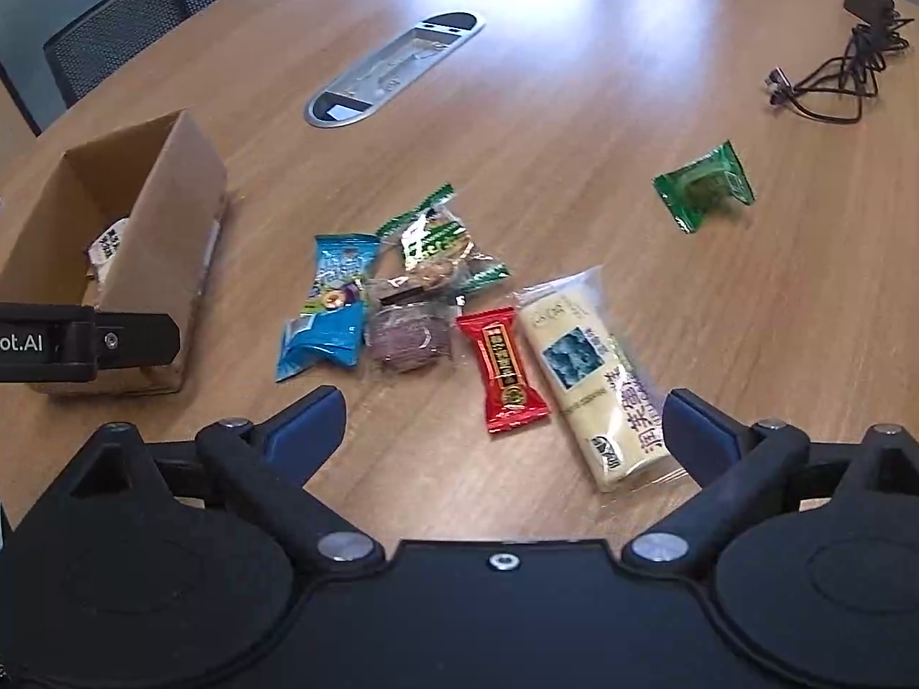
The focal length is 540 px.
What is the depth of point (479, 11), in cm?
60.2
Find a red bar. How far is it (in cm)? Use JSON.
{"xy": [504, 372], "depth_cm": 28.8}
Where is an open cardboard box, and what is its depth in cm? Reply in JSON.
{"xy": [181, 207], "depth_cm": 33.1}
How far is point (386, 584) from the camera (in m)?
0.051
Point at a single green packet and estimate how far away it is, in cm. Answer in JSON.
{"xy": [705, 185], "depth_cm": 34.9}
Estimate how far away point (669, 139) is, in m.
0.419
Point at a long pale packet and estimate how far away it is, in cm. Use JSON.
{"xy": [590, 379], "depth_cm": 26.7}
